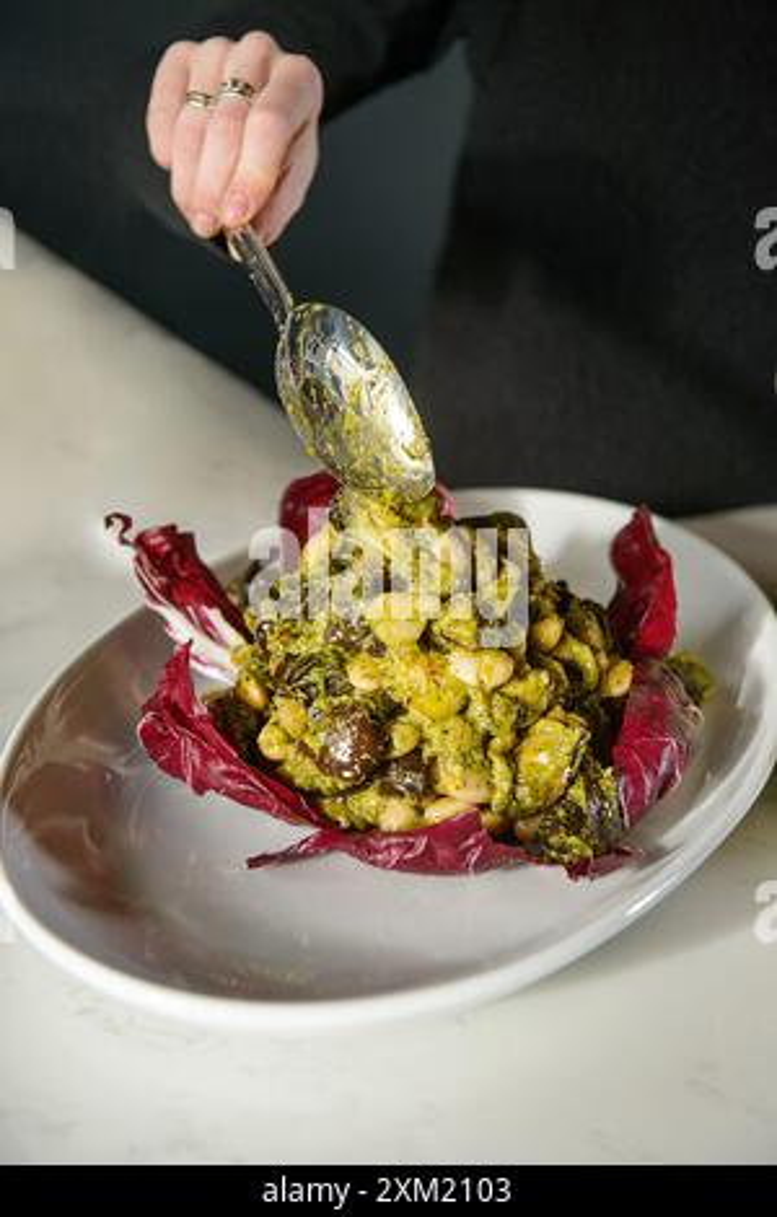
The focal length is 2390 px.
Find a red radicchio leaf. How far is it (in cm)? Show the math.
Position in the image: (431, 850)
Endpoints: (249, 858), (630, 855)
Span in pixels = sqrt((630 - 249)^2 + (858 - 855)^2) = 381 px
Actual span ≈ 13.6 cm
Distance from the camera = focal length * actual span / span in pixels = 2390 * 13.6 / 381 = 85.3 cm
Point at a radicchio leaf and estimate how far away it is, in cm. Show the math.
Position in the image: (208, 749)
Endpoints: (151, 697), (319, 824)
Span in pixels = sqrt((319 - 151)^2 + (824 - 697)^2) = 211 px
Actual span ≈ 7.9 cm
Distance from the camera = focal length * actual span / span in pixels = 2390 * 7.9 / 211 = 89.5 cm
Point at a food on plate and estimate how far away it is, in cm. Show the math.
Position in the image: (423, 687)
Endpoints: (180, 646), (698, 728)
Span in pixels = sqrt((698 - 180)^2 + (728 - 646)^2) = 524 px
Actual span ≈ 19.4 cm
Distance from the camera = focal length * actual span / span in pixels = 2390 * 19.4 / 524 = 88.5 cm
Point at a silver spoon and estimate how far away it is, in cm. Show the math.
Position in the image: (340, 387)
Endpoints: (234, 231), (415, 498)
Span in pixels = sqrt((415 - 234)^2 + (498 - 231)^2) = 323 px
Actual span ≈ 12.8 cm
Distance from the camera = focal length * actual span / span in pixels = 2390 * 12.8 / 323 = 94.7 cm
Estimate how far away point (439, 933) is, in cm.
84.9
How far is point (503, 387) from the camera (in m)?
1.373
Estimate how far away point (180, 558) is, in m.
0.998
